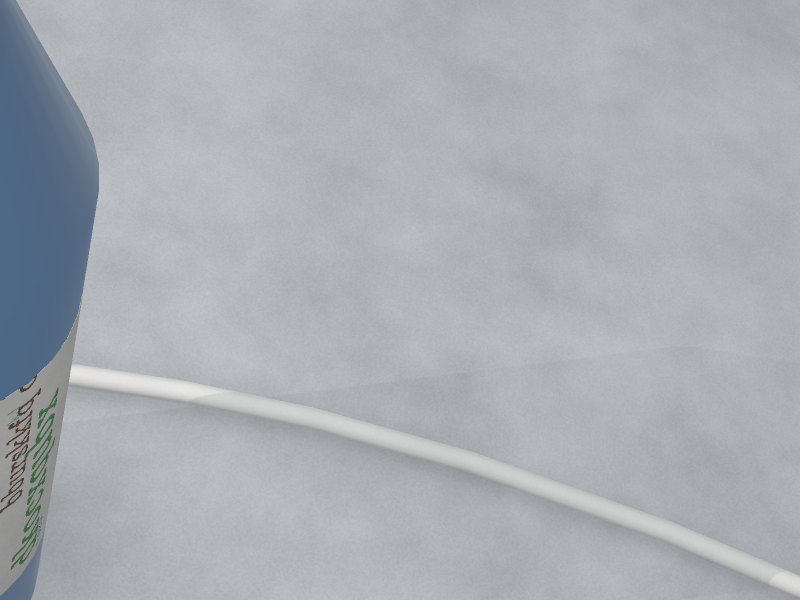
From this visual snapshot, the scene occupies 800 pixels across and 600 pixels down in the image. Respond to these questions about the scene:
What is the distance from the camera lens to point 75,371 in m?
0.49

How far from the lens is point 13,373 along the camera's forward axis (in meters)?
0.31

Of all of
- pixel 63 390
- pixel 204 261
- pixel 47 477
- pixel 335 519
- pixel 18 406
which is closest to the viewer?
pixel 18 406

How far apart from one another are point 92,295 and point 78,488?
0.07 metres

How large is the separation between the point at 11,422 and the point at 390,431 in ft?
0.64

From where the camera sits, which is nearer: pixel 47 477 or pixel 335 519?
pixel 47 477

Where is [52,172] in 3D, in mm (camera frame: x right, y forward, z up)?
(-64, 286, 23)

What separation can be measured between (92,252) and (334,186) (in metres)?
0.09

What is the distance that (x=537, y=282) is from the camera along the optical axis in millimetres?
564

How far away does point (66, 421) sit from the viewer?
1.594 ft

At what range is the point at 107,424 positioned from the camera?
489mm

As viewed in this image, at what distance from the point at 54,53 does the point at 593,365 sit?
0.739ft

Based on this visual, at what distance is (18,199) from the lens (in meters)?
0.28

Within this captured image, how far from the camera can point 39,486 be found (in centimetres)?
37.8

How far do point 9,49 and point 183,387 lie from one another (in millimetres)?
239

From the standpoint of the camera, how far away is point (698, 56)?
2.145 ft

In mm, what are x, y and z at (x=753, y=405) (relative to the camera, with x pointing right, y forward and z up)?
(127, 558, -38)

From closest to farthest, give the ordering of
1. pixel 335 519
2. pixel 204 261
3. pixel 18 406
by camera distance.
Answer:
pixel 18 406 < pixel 335 519 < pixel 204 261

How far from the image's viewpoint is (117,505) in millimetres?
475

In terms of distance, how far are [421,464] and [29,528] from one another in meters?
0.15

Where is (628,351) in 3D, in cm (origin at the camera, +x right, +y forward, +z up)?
(8.2, 55.8, -1.8)

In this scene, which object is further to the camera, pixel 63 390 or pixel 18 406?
pixel 63 390
